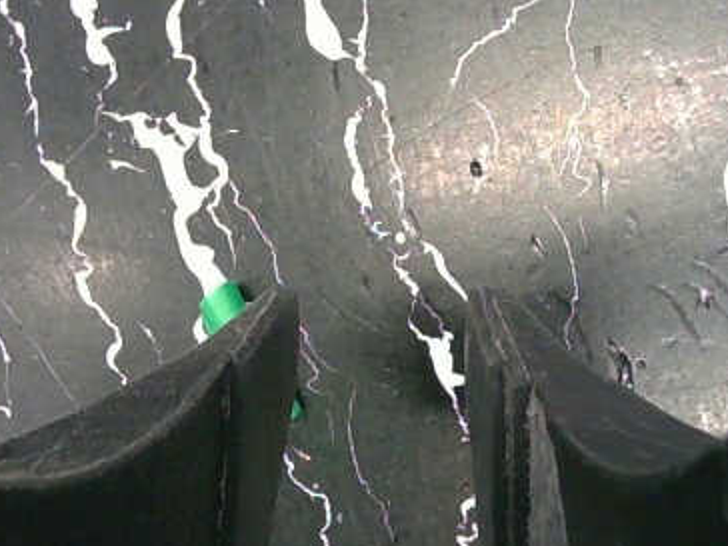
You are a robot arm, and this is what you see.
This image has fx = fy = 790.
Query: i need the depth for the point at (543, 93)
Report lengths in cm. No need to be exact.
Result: 20 cm.
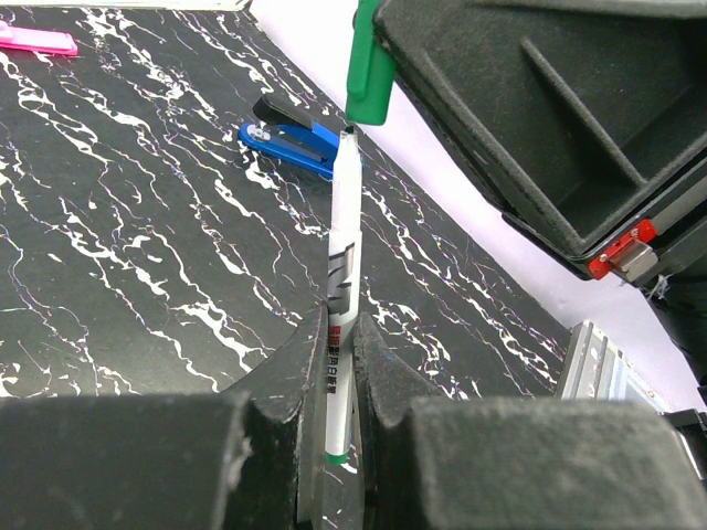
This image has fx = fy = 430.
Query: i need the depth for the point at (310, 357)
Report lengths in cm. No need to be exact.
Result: 10 cm.
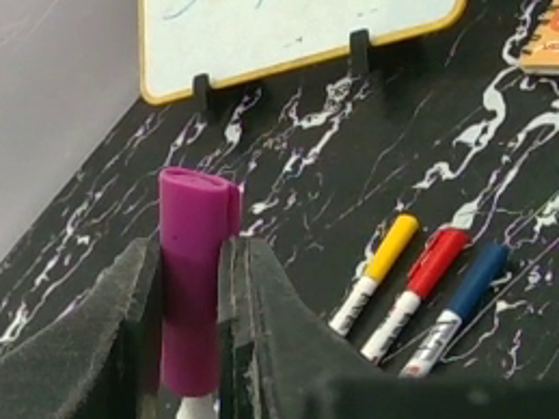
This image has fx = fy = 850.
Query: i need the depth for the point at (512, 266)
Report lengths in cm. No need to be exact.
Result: 42 cm.
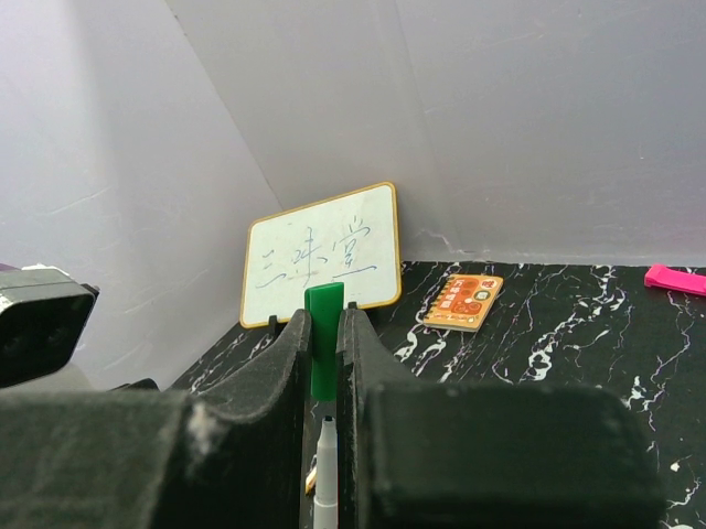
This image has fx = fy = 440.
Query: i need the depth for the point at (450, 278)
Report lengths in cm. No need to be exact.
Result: 64 cm.
